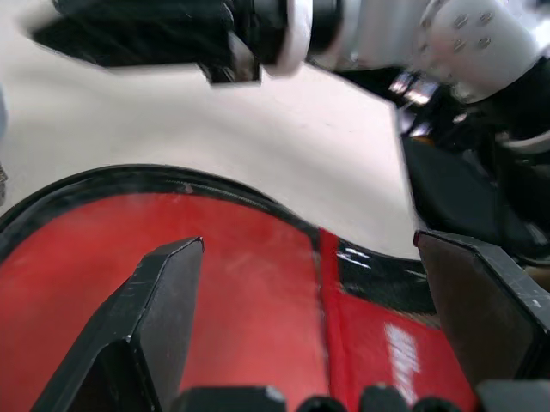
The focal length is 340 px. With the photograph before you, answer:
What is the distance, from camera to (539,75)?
0.579 feet

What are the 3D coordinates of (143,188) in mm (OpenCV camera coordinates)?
(-77, -11, 198)

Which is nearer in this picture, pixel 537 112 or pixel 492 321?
pixel 492 321

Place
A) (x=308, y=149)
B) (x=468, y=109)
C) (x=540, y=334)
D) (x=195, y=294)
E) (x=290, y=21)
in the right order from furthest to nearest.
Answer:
(x=308, y=149) → (x=468, y=109) → (x=290, y=21) → (x=195, y=294) → (x=540, y=334)

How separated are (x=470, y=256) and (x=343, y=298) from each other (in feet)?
0.426

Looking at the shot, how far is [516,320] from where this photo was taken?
0.204 feet

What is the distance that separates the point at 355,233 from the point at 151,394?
234mm

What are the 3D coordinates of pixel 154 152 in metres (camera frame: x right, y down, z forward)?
(-0.089, -0.041, 0.250)

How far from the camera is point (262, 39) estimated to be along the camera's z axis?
155 millimetres

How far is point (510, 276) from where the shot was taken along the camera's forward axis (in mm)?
68

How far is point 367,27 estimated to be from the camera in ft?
0.566

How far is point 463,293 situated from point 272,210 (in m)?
0.163

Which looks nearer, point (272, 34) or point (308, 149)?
point (272, 34)

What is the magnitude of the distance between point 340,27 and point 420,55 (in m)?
0.049

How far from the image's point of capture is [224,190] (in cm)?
22.7

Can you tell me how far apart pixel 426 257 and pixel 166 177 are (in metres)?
0.162

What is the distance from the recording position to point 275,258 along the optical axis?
206 millimetres

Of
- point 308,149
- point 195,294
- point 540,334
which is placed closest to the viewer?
point 540,334

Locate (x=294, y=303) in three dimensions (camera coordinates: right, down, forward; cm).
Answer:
(1.1, 5.4, 18.9)

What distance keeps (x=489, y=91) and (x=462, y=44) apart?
0.120ft

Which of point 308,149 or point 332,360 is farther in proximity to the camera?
point 308,149

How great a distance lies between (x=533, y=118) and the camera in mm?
189

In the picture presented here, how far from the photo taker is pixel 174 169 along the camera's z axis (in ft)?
0.718
